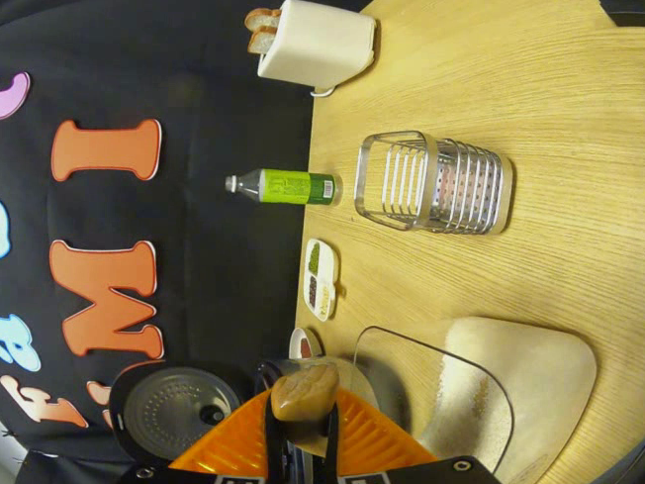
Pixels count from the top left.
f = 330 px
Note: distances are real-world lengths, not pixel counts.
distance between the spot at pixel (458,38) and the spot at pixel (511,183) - 21.4 cm
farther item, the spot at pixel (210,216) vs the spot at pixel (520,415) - the spot at pixel (210,216)
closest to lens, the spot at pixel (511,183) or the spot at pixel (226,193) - the spot at pixel (511,183)
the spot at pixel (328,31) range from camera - 36.7 cm
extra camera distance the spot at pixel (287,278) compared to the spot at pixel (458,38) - 57.8 cm
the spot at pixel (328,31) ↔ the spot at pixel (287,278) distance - 67.7 cm
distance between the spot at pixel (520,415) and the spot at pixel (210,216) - 75.1 cm
